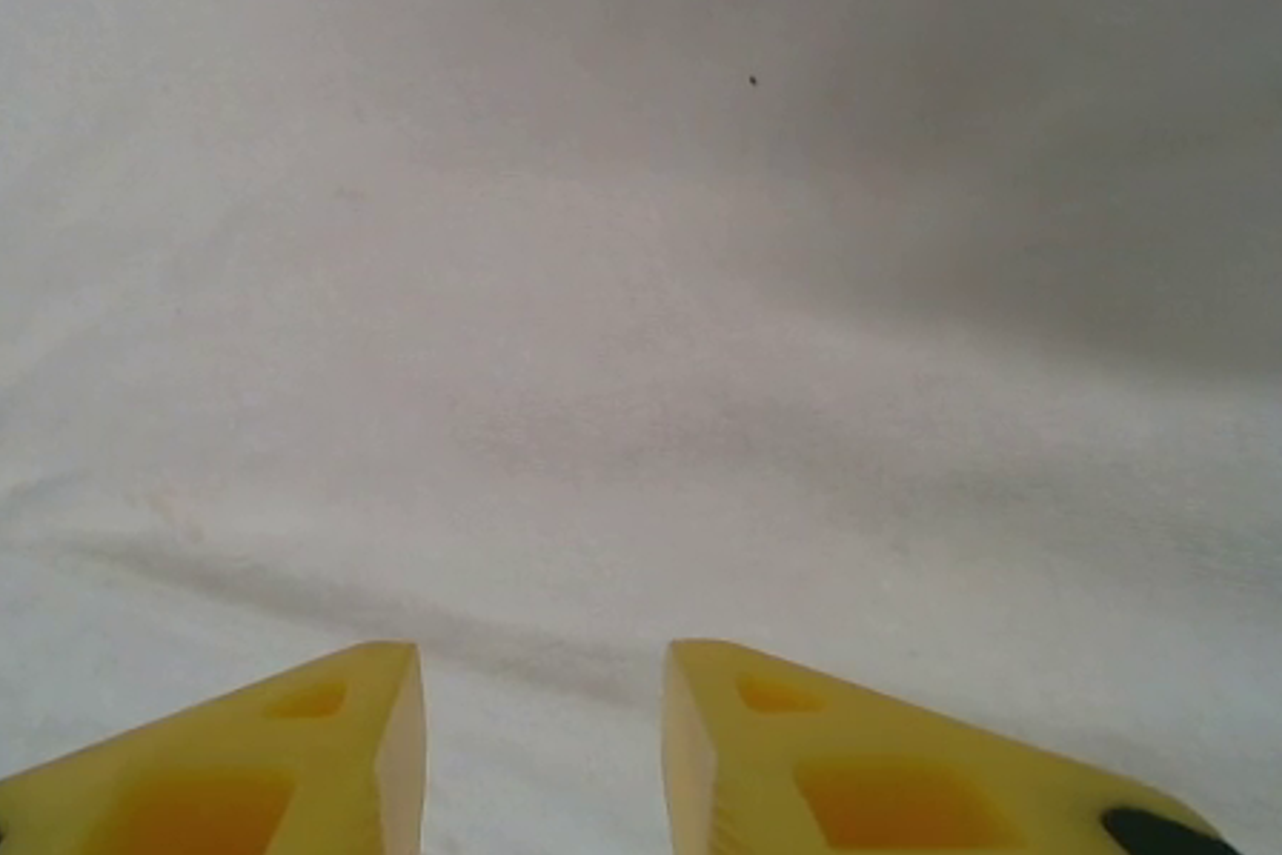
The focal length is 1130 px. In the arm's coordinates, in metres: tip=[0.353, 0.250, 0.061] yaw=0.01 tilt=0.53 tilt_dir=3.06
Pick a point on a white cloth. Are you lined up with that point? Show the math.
White cloth: pixel (736, 112)
Where the gripper would land: (749, 427)
Error right in the image ≈ -0.004 m
Error up in the image ≈ 0.037 m
Image right, in the arm's axes = (cos(yaw), sin(yaw)) = (cos(0.01), sin(0.01)) = (1.000, 0.010)
Image up, in the arm's axes = (-sin(yaw), cos(yaw)) = (-0.010, 1.000)
Move = error right × image right + error up × image up = -0.004 × (1.000, 0.010) + 0.037 × (-0.010, 1.000) = (-0.004, 0.037) m
Goal = tip + move = (0.353, 0.250) + (-0.004, 0.037) = (0.349, 0.287) m
Length of the move = √((-0.004)² + 0.037²) = 0.037 m
Lined up (within 0.02 m)? 0.037 ≥ 0.02, so no
